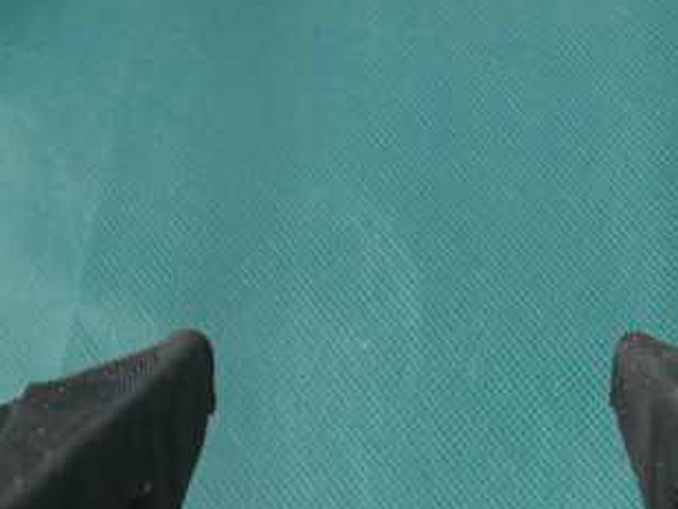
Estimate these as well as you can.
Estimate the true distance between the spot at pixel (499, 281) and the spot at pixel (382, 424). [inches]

1.4 in

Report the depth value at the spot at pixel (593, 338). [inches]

10.6 in

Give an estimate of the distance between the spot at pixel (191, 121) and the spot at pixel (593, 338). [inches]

3.7 in

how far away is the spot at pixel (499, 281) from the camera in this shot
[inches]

10.9 in

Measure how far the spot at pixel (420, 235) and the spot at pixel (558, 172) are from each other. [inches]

1.2 in

